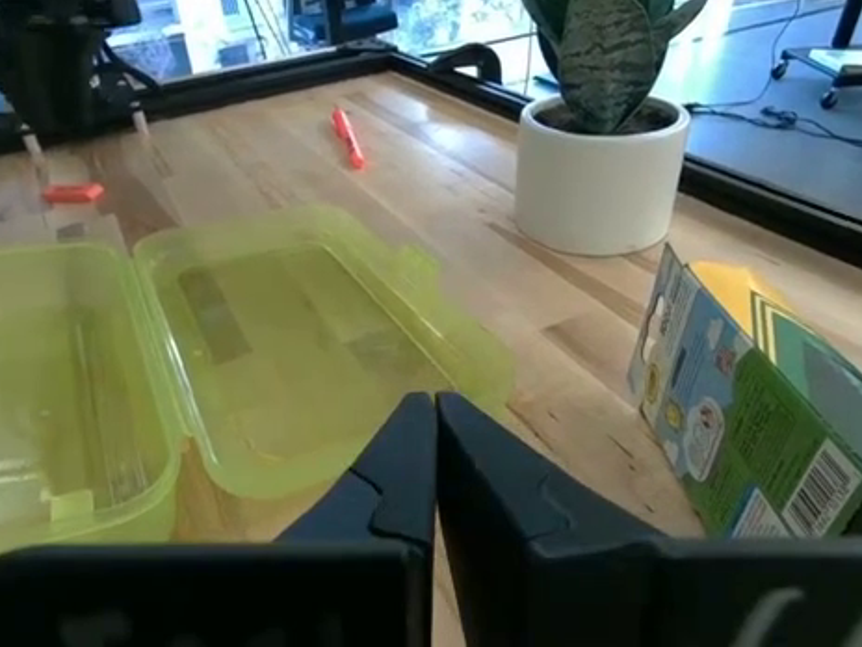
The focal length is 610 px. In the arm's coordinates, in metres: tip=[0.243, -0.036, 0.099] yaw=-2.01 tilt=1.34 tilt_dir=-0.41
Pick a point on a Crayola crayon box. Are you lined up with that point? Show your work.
Crayola crayon box: at (803, 460)
Where the gripper would land if it went straight down: below the picture
Offset right in the picture ≈ 0.099 m
Offset up in the picture ≈ 0.032 m
Picture right, in the arm's axes = (cos(yaw), sin(yaw)) = (cos(-2.01), sin(-2.01)) = (-0.425, -0.905)
Picture up, in the arm's axes = (-sin(yaw), cos(yaw)) = (0.905, -0.425)
Move = offset right × picture right + offset up × picture up = 0.099 × (-0.425, -0.905) + 0.032 × (0.905, -0.425) = (-0.013, -0.103) m
Goal = tip + move = (0.243, -0.036) + (-0.013, -0.103) = (0.230, -0.139) m
Length of the move = √((-0.013)² + (-0.103)²) = 0.104 m
Lined up (within 0.02 m)? 0.104 ≥ 0.02, so no
